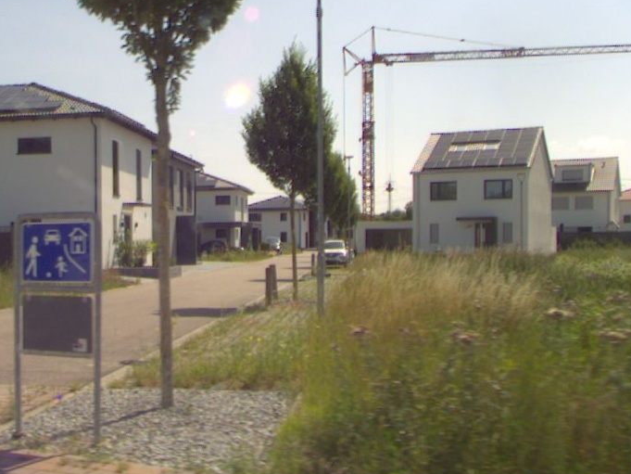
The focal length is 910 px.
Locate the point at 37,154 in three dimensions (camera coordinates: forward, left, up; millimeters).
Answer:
(35223, 11059, 3212)

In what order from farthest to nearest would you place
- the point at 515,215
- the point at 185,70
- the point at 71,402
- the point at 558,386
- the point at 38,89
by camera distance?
the point at 515,215, the point at 38,89, the point at 71,402, the point at 185,70, the point at 558,386

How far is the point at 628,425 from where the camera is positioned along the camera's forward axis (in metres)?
5.04

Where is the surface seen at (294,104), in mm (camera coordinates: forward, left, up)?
(21971, 570, 3015)

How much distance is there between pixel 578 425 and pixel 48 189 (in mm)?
32402

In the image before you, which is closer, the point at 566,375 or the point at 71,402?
the point at 566,375

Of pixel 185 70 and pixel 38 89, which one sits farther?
pixel 38 89

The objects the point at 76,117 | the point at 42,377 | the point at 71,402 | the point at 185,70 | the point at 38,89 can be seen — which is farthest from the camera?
the point at 38,89

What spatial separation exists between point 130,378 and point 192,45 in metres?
3.63

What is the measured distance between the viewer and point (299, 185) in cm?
2283

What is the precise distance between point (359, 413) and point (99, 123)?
3117 cm

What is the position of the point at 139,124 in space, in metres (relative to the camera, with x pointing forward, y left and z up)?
(40.51, 7.93, 4.92)

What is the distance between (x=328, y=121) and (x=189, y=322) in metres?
7.16

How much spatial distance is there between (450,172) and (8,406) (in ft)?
201

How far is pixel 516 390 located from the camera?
5.41 m

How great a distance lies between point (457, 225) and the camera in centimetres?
6722

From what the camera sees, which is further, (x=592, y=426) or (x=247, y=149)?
(x=247, y=149)

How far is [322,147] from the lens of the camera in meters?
22.0

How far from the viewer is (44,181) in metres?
35.2

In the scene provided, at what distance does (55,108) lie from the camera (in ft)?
116

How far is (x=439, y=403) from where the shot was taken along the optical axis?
5701 mm

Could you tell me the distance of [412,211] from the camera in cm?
6809

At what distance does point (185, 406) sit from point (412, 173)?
202 ft
